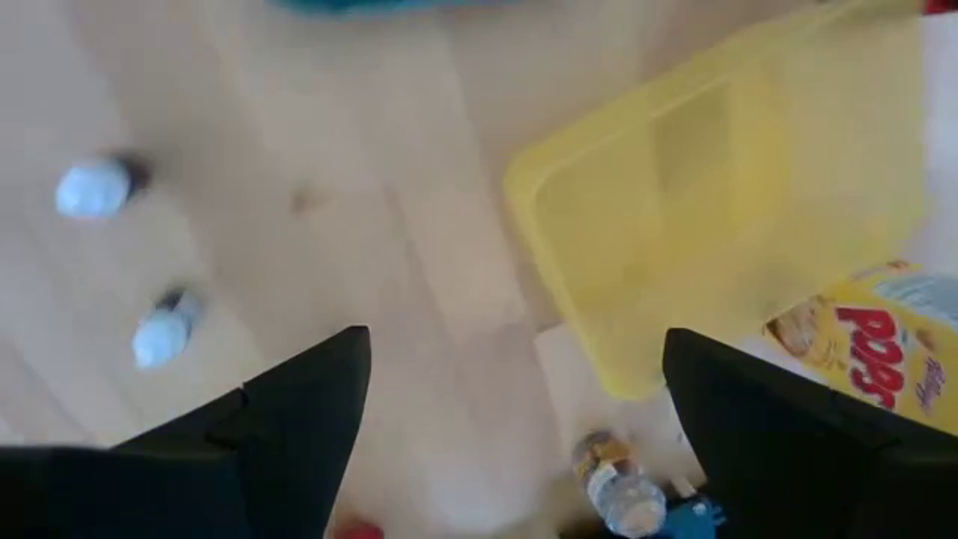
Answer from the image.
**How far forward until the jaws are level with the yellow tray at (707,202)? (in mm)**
Looks like 186 mm.

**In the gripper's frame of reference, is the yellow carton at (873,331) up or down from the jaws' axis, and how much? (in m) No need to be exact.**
Shift 0.06 m down.

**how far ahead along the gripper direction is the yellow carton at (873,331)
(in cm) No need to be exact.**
13 cm or so.

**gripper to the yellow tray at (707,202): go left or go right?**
Right!

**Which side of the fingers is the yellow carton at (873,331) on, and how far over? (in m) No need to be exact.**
Approximately 0.20 m right.

